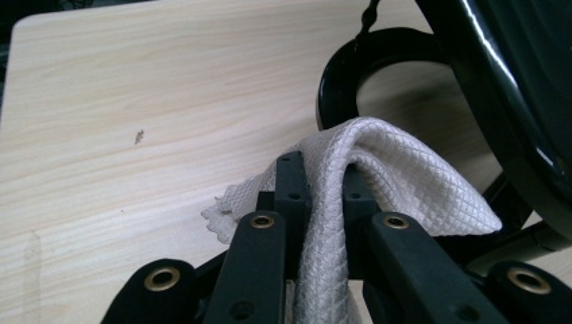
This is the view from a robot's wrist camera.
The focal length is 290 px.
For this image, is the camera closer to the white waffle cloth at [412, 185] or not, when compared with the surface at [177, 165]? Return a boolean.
true
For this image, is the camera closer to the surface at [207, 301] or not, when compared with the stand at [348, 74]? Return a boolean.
true
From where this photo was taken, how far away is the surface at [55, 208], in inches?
about 8.7 in
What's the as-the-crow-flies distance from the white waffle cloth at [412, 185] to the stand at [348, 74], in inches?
about 8.5 in
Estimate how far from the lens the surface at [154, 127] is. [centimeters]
about 26.9 cm
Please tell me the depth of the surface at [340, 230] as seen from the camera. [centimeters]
about 8.1 cm
